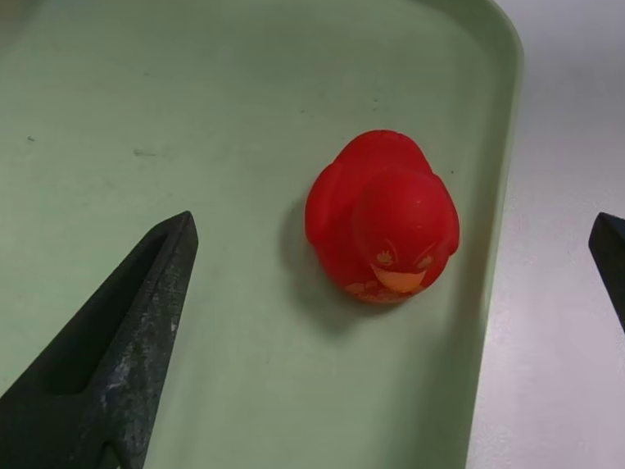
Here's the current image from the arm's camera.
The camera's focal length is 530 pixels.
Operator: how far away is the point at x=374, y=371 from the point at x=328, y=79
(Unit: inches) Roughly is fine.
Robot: 4 inches
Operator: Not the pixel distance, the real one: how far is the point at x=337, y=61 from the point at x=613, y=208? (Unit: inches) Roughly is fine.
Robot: 5 inches
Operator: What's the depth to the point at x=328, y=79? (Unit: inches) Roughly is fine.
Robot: 8 inches
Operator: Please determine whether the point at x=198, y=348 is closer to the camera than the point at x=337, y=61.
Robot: Yep
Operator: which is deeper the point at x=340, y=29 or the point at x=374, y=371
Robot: The point at x=340, y=29
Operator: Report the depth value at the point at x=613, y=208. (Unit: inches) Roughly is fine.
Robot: 7 inches
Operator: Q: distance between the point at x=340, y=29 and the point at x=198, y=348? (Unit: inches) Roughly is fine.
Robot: 5 inches
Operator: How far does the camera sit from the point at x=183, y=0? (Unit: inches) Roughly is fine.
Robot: 8 inches
